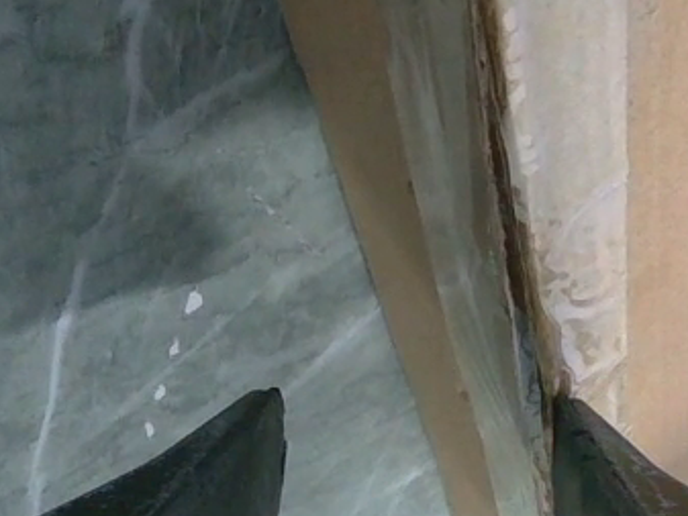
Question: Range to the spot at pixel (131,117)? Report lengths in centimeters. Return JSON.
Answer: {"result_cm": 14.5}

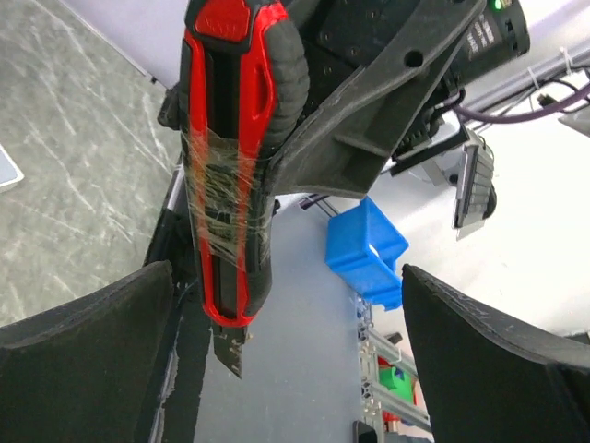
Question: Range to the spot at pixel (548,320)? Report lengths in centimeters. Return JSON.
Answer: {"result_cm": 193.5}

